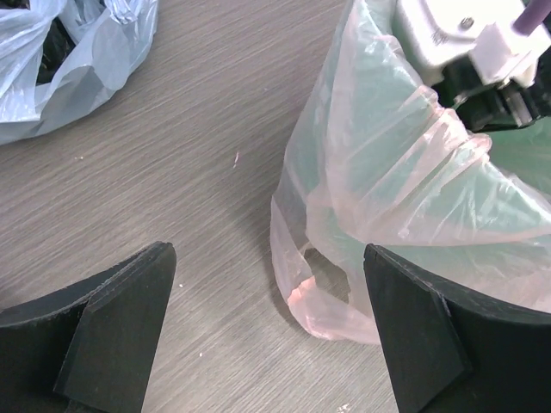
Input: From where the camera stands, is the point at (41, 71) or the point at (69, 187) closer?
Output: point at (41, 71)
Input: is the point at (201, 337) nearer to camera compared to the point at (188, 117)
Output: Yes
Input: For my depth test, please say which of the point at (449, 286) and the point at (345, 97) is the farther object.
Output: point at (345, 97)
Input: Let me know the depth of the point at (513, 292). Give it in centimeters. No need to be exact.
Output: 19
